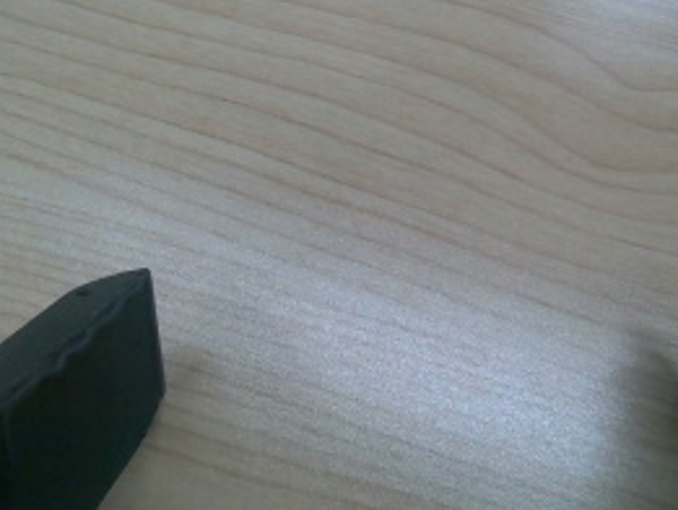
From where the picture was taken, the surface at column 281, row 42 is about 13.8 cm away.
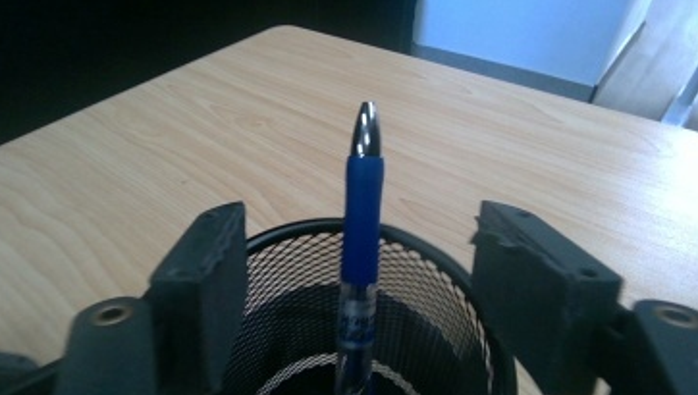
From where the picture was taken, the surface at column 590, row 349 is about 7.0 cm away.
